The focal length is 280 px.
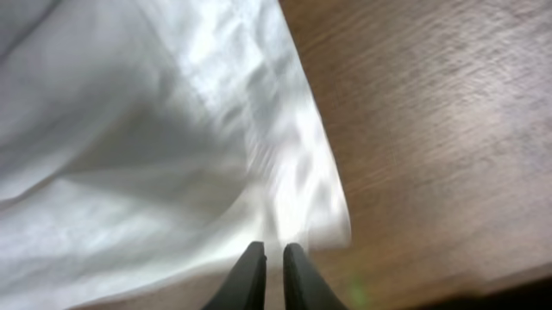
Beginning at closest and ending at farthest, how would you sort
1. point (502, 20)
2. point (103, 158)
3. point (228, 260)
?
point (502, 20), point (103, 158), point (228, 260)

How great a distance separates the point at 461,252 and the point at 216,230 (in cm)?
14.5

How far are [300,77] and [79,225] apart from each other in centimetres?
14.6

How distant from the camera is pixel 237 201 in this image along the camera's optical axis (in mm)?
145

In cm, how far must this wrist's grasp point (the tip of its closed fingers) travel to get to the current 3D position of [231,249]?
7.6

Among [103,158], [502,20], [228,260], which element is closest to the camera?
[502,20]

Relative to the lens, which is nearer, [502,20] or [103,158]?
[502,20]

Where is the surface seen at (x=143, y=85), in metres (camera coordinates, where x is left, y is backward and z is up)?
(0.053, -0.114, 0.028)

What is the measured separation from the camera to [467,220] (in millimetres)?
150

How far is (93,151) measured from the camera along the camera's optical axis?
0.429 ft

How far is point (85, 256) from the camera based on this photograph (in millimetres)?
169

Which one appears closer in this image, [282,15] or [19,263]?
[282,15]

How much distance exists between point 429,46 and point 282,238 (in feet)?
0.38

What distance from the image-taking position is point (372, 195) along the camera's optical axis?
0.467ft

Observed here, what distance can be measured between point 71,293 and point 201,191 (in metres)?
0.13

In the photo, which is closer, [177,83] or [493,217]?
[177,83]

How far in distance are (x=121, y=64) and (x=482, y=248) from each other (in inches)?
8.29

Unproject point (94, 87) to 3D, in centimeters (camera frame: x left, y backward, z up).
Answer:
(7.4, -11.4, 2.8)

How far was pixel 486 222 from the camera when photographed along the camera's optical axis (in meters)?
0.15

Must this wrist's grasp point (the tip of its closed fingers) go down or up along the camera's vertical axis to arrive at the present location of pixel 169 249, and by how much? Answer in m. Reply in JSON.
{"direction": "down", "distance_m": 0.021}

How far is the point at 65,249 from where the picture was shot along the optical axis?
166mm

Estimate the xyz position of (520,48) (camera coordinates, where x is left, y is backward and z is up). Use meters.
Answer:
(-0.093, -0.104, 0.040)

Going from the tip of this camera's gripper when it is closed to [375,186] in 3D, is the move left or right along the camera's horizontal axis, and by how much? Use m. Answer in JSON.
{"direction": "right", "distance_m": 0.051}

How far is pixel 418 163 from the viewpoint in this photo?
0.432 ft

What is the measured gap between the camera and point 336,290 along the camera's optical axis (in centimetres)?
18.6

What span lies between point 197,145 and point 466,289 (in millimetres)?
195

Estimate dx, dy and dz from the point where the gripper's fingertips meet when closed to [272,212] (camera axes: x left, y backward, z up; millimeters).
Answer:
(1, -54, 4)
